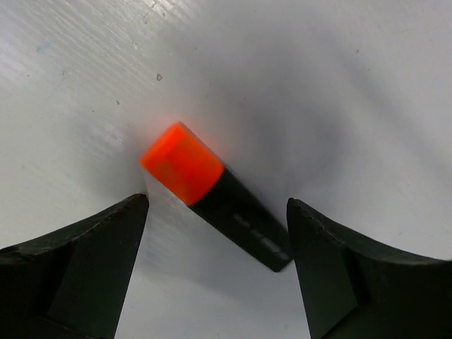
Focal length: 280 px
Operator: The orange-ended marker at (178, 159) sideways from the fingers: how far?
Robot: left by 0.015 meters
